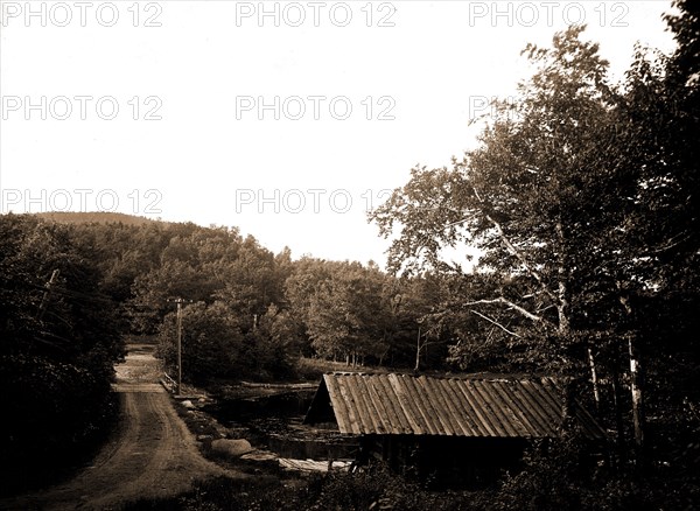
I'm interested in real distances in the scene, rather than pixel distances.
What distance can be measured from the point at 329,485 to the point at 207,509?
3704 mm

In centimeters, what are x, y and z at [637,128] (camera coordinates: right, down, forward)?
(703, -310, 1064)

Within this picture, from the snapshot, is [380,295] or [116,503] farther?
[380,295]

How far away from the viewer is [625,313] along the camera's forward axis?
42.7 feet

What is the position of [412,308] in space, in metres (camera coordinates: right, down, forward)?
(10.24, 8.71, 71.38)

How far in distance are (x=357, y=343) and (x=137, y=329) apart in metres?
38.7

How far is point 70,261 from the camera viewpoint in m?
31.0

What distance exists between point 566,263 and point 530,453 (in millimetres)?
5867

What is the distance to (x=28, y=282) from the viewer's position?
16406 millimetres

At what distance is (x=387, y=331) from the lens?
71250 mm

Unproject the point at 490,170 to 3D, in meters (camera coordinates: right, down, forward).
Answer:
(5.33, -3.21, 16.48)

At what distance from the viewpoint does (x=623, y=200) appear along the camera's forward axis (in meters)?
12.9

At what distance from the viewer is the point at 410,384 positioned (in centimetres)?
1449

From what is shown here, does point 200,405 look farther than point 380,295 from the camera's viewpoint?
No

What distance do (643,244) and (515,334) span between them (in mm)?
5098

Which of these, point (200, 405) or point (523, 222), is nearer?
point (523, 222)

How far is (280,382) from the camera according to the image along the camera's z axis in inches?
2255

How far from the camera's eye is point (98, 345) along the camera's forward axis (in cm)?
2989

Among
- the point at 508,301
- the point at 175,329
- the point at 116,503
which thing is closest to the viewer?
the point at 116,503

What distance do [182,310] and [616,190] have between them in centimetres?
4468

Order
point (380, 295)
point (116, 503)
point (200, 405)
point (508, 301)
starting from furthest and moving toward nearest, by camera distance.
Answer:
point (380, 295), point (200, 405), point (508, 301), point (116, 503)

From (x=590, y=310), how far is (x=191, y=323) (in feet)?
141

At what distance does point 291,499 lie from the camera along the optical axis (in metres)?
11.9
